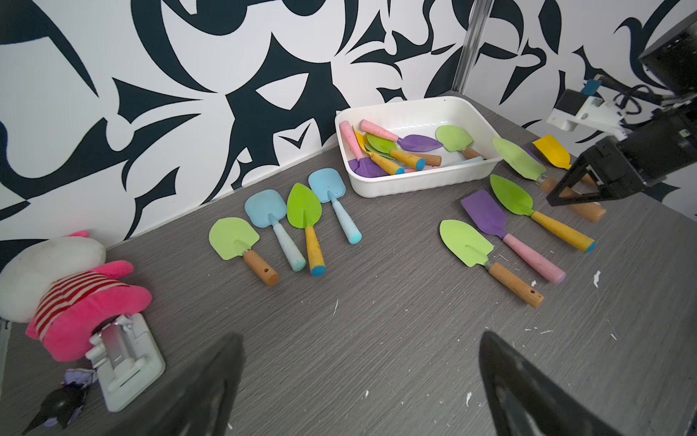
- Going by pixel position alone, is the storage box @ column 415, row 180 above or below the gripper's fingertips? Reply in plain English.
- In the image, the storage box @ column 415, row 180 is above the gripper's fingertips.
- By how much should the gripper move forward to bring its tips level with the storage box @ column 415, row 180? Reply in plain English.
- Looks like 0.397 m.
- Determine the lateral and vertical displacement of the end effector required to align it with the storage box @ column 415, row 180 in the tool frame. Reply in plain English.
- The gripper should go 0.120 m right and 0.084 m down.
